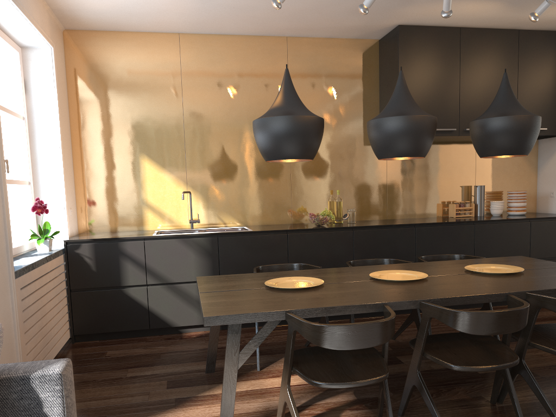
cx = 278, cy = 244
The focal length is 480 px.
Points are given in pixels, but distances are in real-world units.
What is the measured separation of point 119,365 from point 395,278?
209cm

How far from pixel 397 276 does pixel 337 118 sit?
255 centimetres

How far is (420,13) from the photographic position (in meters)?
4.34

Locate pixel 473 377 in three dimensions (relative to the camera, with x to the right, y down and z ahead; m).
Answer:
(1.27, 0.86, 3.11)

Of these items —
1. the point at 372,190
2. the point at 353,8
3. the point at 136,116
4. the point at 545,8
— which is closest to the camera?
the point at 545,8

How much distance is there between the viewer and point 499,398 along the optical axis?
2732mm

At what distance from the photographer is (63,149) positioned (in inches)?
167

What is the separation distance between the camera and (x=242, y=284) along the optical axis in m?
2.93

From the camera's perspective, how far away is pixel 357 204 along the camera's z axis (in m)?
5.20

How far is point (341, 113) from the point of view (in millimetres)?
5058

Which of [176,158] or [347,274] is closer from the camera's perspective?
[347,274]

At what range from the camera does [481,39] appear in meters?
4.78

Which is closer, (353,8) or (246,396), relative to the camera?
(246,396)

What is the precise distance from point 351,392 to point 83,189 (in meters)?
3.22

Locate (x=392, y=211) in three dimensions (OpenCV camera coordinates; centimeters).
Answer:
(126, -36, 529)

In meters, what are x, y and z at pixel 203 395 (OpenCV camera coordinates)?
(-0.46, 0.93, 2.97)

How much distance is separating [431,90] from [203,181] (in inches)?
95.9

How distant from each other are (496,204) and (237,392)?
12.3ft

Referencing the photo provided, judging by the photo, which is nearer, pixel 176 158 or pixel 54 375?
pixel 54 375

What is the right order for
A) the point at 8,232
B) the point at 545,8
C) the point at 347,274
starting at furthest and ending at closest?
the point at 545,8 > the point at 347,274 > the point at 8,232

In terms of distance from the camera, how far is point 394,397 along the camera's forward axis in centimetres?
285

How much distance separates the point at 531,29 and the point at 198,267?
13.5 ft

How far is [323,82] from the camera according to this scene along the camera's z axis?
16.4 ft
